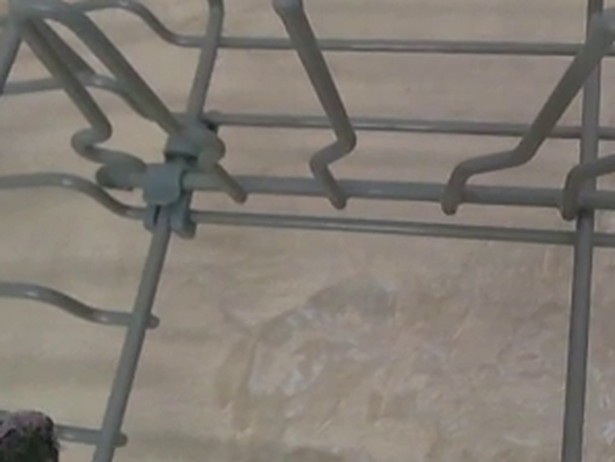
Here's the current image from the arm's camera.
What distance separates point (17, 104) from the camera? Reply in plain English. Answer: Looks like 30.6 cm.
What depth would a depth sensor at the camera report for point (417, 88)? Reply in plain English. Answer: That's 26.5 cm.
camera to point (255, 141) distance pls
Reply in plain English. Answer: Looks like 27.1 cm.
